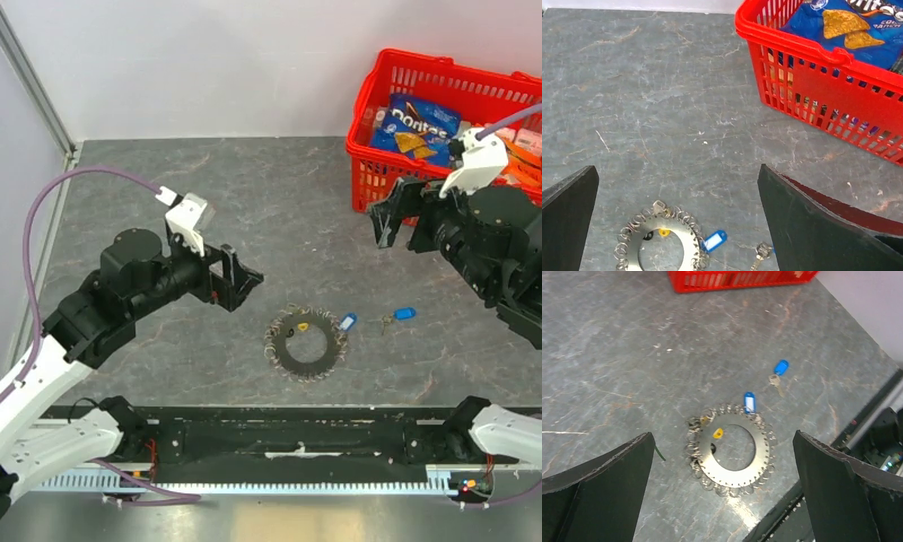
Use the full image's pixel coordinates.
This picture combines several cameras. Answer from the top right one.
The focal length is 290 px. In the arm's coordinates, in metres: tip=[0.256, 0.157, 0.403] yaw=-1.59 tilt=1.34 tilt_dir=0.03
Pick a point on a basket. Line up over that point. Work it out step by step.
Basket: pixel (853, 104)
Where the gripper would land: (731, 246)
Error right in the image ≈ 0.197 m
Error up in the image ≈ 0.170 m
Image right, in the arm's axes = (cos(yaw), sin(yaw)) = (cos(-1.59), sin(-1.59)) = (-0.019, -1.000)
Image up, in the arm's axes = (-sin(yaw), cos(yaw)) = (1.000, -0.019)
Move = error right × image right + error up × image up = 0.197 × (-0.019, -1.000) + 0.170 × (1.000, -0.019) = (0.166, -0.200) m
New position = tip + move = (0.256, 0.157) + (0.166, -0.200) = (0.422, -0.043) m
Distance to move = √(0.166² + (-0.200)²) = 0.260 m
Lined up before moving (within 0.02 m)? 0.260 ≥ 0.02, so no
